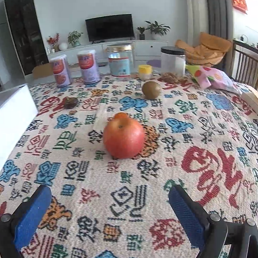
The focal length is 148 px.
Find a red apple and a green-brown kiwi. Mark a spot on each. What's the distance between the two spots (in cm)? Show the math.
Red apple: at (123, 138), depth ≈ 20.9 cm
Green-brown kiwi: at (151, 89), depth ≈ 33.9 cm
Difference across the image ≈ 15.3 cm
Depth difference = 33.9 − 20.9 = 13.0 cm
Total distance = √(difference across the image² + depth difference²) = √(15.3² + 13.0²) = 20.1 cm
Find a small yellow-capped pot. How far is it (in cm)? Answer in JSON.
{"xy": [145, 72], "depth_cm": 44.1}
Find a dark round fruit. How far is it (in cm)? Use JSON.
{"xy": [70, 102], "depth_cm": 37.3}
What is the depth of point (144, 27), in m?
2.023
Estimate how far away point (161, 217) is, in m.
0.166
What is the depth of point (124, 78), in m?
0.469
